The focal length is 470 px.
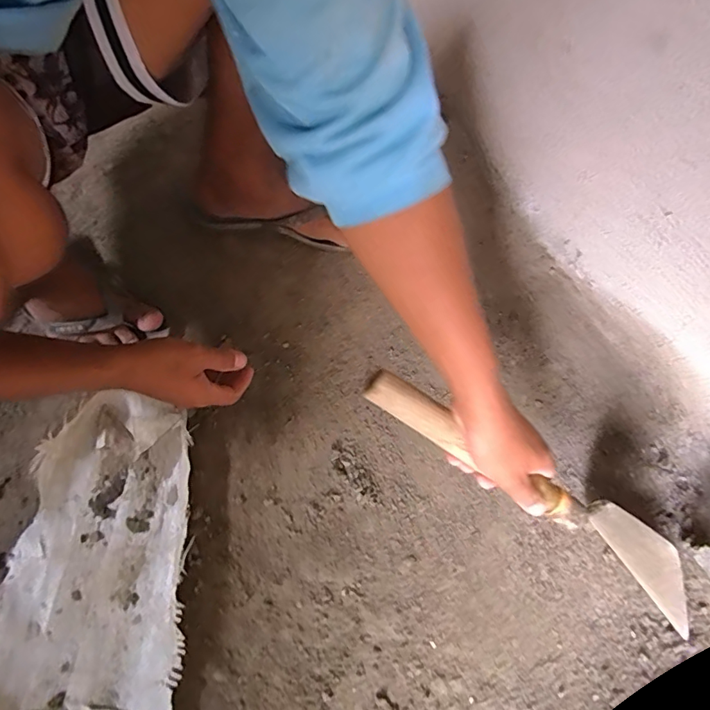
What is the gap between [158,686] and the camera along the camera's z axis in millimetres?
471

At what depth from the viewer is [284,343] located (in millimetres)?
632

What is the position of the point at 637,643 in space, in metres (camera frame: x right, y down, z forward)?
(0.309, 0.316, 0.518)

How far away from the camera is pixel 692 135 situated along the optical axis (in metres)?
0.43

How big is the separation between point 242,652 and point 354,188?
19.06 inches

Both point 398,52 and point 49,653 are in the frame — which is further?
point 49,653

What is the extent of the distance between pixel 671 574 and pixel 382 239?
0.42 meters

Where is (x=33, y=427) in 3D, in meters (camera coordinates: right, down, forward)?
(-0.398, 0.090, 0.585)

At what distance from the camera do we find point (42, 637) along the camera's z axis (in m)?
0.49

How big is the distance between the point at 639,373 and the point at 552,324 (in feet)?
0.40

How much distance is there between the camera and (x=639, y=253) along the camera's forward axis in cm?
53.6

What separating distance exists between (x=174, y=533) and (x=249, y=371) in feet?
0.65

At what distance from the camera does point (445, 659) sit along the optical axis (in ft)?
1.67

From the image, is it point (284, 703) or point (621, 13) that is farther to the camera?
point (284, 703)

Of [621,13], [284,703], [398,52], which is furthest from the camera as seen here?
[284,703]

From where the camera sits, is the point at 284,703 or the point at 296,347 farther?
the point at 296,347

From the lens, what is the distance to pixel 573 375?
0.62 meters

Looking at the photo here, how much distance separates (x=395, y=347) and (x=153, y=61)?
40.6 centimetres

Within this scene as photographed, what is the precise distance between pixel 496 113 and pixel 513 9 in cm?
12.2

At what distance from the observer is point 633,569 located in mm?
524

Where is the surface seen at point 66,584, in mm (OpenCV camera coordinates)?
(-315, 251, 516)

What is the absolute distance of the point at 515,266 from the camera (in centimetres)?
67.9

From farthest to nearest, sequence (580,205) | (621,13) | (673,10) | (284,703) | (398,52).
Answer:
(580,205) → (284,703) → (621,13) → (673,10) → (398,52)
